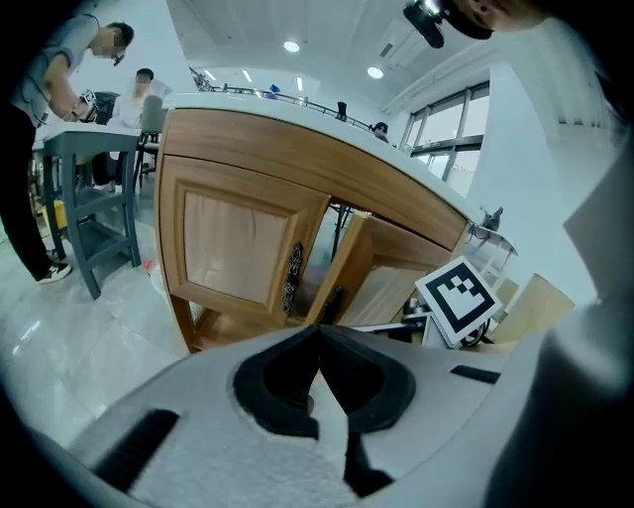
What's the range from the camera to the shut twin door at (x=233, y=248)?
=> 224 millimeters
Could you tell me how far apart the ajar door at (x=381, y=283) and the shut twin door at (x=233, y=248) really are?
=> 275 millimeters
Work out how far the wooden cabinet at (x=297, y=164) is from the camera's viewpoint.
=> 177 millimeters
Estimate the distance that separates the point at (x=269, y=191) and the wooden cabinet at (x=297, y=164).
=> 52 millimeters
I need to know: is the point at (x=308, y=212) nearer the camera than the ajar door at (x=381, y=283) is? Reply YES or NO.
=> YES
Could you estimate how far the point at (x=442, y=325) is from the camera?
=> 91 millimeters
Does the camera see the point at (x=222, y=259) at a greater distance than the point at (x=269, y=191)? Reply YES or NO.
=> YES
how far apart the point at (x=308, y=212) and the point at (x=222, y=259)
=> 166 millimeters
